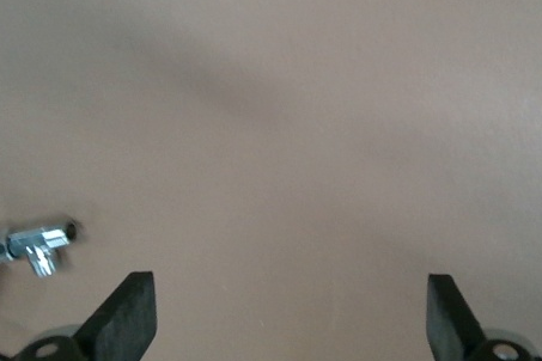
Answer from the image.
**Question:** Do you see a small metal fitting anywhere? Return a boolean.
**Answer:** true

